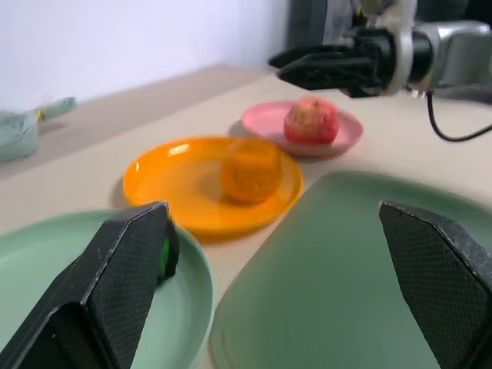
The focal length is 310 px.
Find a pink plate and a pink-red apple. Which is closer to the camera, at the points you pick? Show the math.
Pink plate: pixel (261, 120), depth: about 52.0 cm
Pink-red apple: pixel (310, 121), depth: about 40.4 cm
Comparison: 40.4 < 52.0
Closer to the camera: pink-red apple
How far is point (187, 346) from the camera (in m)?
0.184
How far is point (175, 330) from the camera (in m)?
0.194
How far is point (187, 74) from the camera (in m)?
0.827
